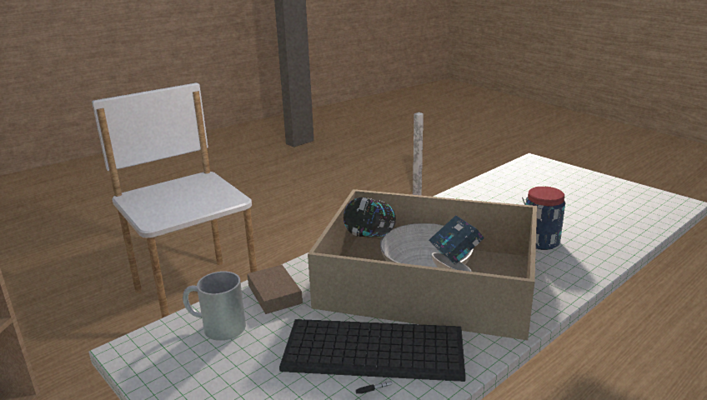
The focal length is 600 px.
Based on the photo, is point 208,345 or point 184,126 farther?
point 184,126

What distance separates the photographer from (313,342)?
1030mm

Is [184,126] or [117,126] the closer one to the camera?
[117,126]

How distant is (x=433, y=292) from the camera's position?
105.9cm

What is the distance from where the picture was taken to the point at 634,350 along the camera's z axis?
2172 mm

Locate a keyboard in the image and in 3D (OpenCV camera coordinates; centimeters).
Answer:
[375,350], at (3.7, 25.2, 100.8)

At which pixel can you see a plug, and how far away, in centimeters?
(372, 387), 93.9 centimeters

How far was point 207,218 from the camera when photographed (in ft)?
7.348

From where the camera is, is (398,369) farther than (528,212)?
No

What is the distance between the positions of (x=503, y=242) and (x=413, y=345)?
39.1cm

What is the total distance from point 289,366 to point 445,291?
0.296 m

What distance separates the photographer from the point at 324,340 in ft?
3.412

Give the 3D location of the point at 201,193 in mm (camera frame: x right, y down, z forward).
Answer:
(-611, -25, 2413)

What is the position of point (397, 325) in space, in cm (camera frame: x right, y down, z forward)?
(7.8, 22.3, 106.8)

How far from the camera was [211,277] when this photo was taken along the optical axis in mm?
1092

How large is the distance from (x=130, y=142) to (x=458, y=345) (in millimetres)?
1792

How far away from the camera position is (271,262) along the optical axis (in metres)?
2.812

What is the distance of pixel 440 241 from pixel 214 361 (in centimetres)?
46.8

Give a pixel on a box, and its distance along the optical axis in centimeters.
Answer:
(456, 239), 112.1 centimeters

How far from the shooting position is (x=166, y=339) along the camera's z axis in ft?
3.533
